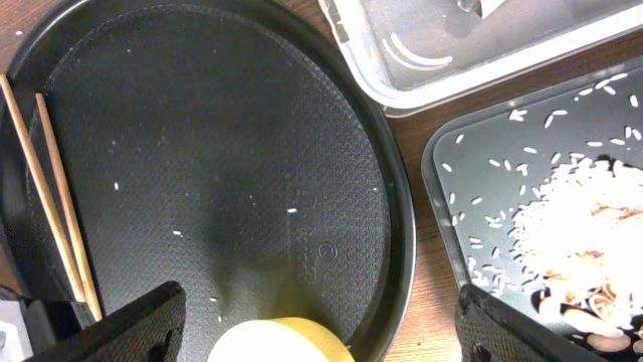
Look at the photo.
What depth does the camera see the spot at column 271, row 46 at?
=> I'd estimate 21.7 cm.
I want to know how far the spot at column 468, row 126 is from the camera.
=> Looks like 20.0 cm.
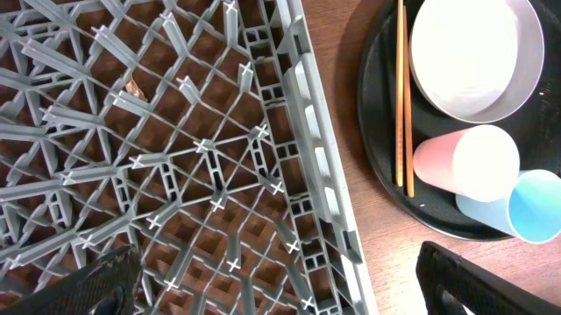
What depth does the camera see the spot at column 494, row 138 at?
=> I'd estimate 28.8 cm.
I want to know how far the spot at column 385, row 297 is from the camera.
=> Looks like 36.7 cm.
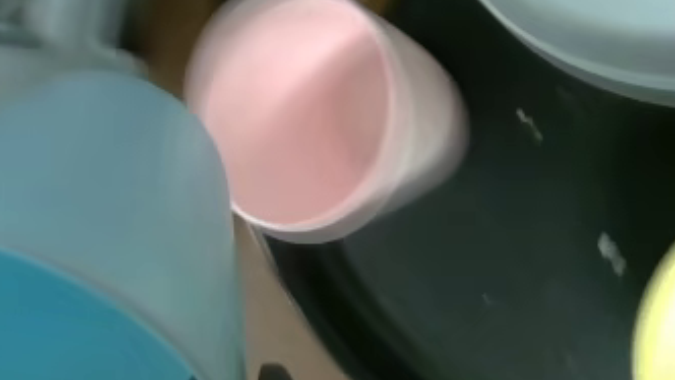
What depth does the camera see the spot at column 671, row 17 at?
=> I'd estimate 22.8 cm.
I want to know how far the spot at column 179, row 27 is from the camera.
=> Looks like 33.1 cm.
